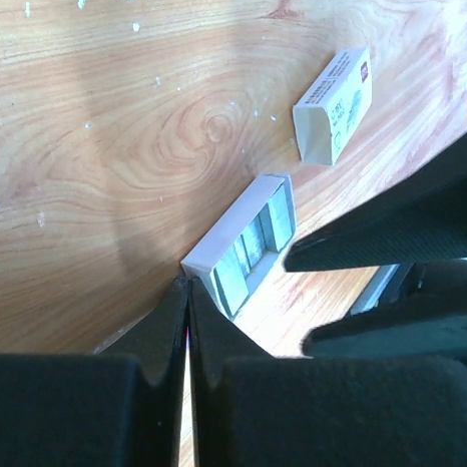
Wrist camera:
est. length of the white box at <329, 111> (cm): 6.1
